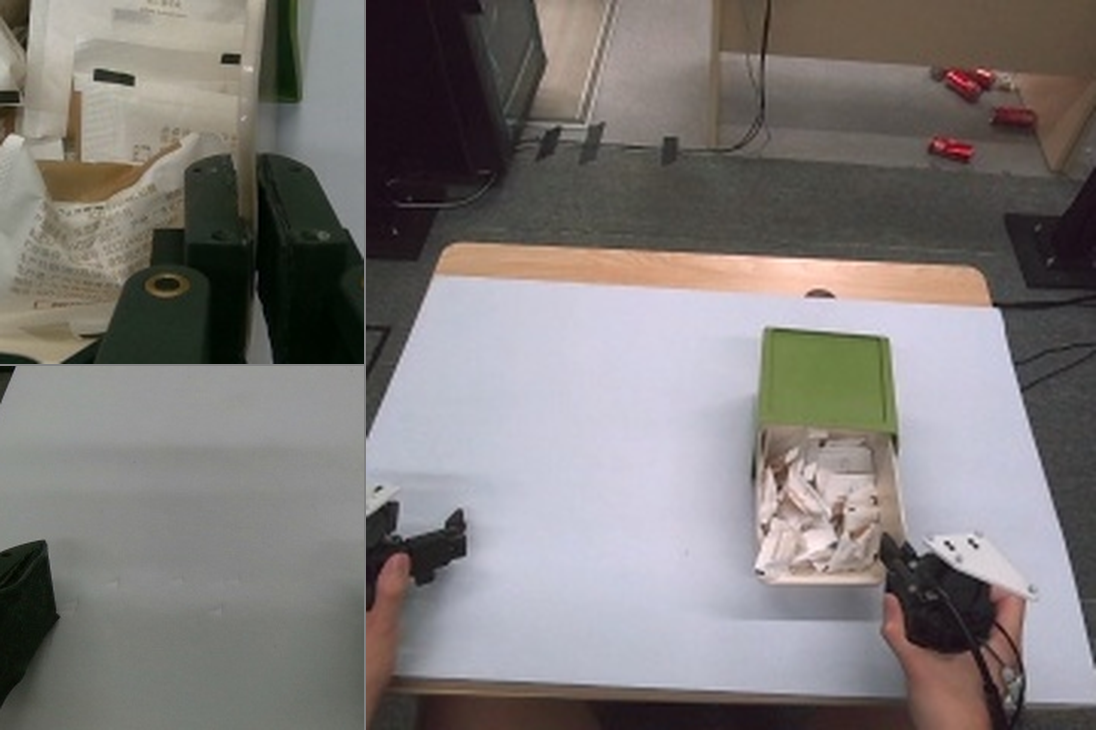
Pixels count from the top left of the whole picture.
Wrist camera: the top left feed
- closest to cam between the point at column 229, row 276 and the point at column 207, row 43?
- The point at column 229, row 276.
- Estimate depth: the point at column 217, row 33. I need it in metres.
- Roughly 0.130 metres.
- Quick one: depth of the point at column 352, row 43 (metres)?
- Roughly 0.222 metres.
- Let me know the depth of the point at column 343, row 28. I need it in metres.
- Roughly 0.228 metres.
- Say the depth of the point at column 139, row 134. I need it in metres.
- Roughly 0.109 metres.
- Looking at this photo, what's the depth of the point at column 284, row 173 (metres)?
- Roughly 0.095 metres.
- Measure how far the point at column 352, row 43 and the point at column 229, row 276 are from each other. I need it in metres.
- Roughly 0.175 metres.
